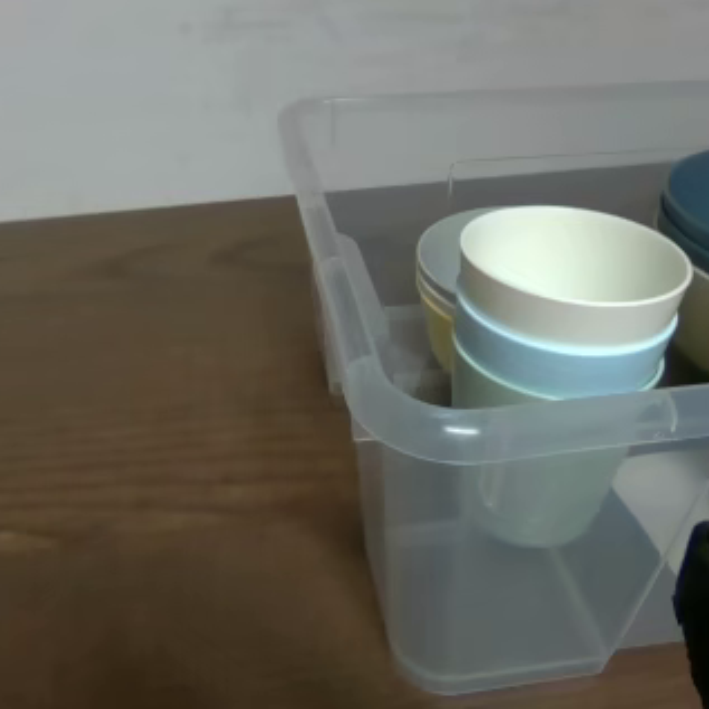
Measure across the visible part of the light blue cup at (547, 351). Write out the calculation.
Real span ≈ 6.6 cm
Edge pixels: (457, 343), (659, 362)
Apparent span = sqrt((659 - 457)^2 + (362 - 343)^2) = 203 px
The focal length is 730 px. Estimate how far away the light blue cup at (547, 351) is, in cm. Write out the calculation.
Depth = focal length * real span / apparent span = 730 * 6.6 / 203 = 23.7 cm
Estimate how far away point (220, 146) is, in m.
0.582
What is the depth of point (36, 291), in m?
0.496
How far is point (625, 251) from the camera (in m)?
0.262
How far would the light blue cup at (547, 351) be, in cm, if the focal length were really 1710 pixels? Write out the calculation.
Depth = focal length * real span / apparent span = 1710 * 6.6 / 203 = 55.6 cm
